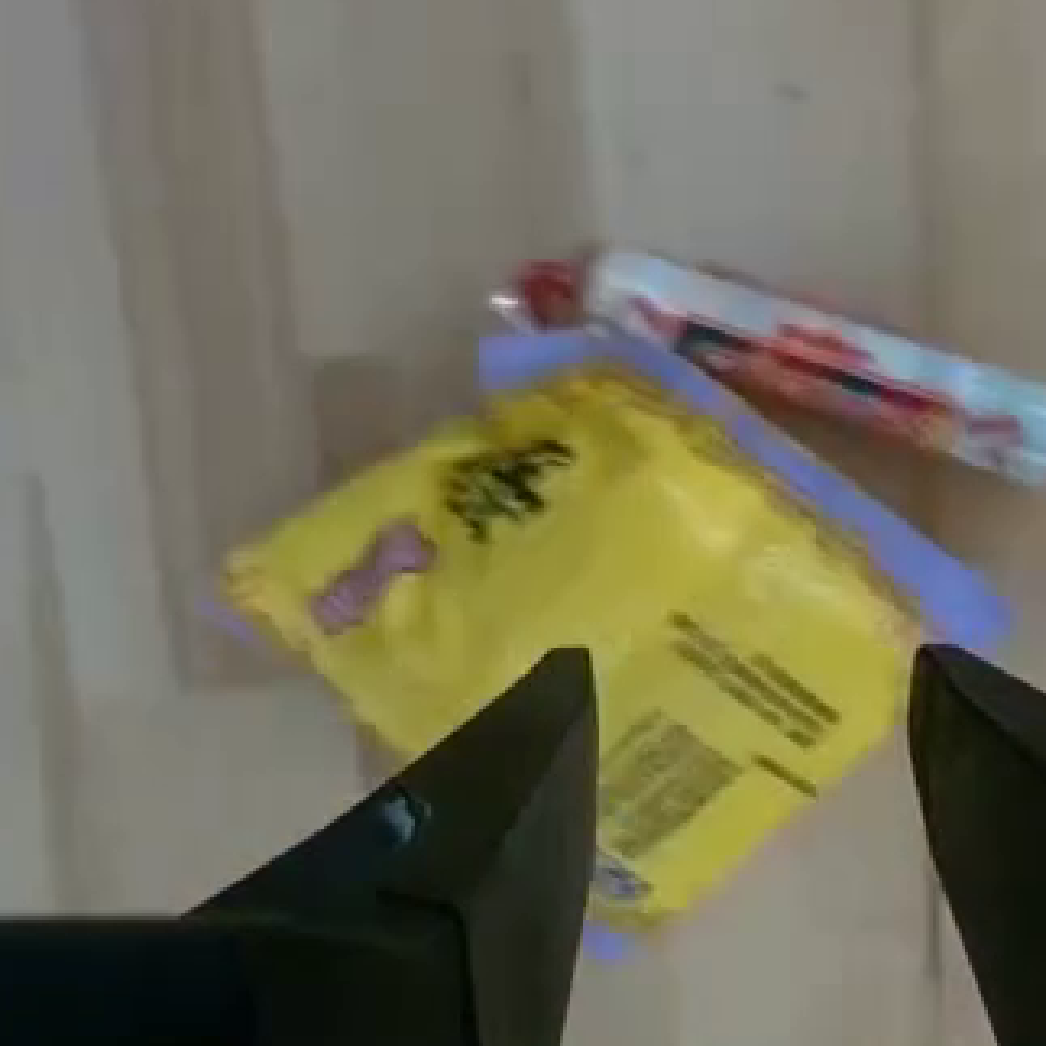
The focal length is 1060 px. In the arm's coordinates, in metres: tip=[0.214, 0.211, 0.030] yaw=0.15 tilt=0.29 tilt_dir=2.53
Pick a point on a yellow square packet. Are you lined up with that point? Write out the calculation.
Yellow square packet: pixel (587, 623)
Where the gripper would land: (803, 650)
Gap right in the picture ≈ -0.025 m
Gap up in the picture ≈ 0.004 m
Picture right, in the arm's axes = (cos(yaw), sin(yaw)) = (cos(0.15), sin(0.15)) = (0.989, 0.149)
Picture up, in the arm's axes = (-sin(yaw), cos(yaw)) = (-0.149, 0.989)
Move = gap right * picture right + gap up * picture up = -0.025 * (0.989, 0.149) + 0.004 * (-0.149, 0.989) = (-0.025, 0.000) m
Target = tip + move = (0.214, 0.211) + (-0.025, 0.000) = (0.189, 0.211) m
Distance to move = sqrt((-0.025)^2 + 0.000^2) = 0.025 m
Lined up (within 0.02 m)? 0.025 >= 0.02, so no
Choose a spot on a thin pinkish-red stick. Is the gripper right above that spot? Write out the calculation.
Thin pinkish-red stick: pixel (833, 370)
Where the gripper would land: (803, 650)
Gap right in the picture ≈ 0.003 m
Gap up in the picture ≈ 0.034 m
Picture right, in the arm's axes = (cos(yaw), sin(yaw)) = (cos(0.15), sin(0.15)) = (0.989, 0.149)
Picture up, in the arm's axes = (-sin(yaw), cos(yaw)) = (-0.149, 0.989)
Move = gap right * picture right + gap up * picture up = 0.003 * (0.989, 0.149) + 0.034 * (-0.149, 0.989) = (-0.002, 0.034) m
Target = tip + move = (0.214, 0.211) + (-0.002, 0.034) = (0.212, 0.245) m
Distance to move = sqrt((-0.002)^2 + 0.034^2) = 0.034 m
Lined up (within 0.02 m)? 0.034 >= 0.02, so no
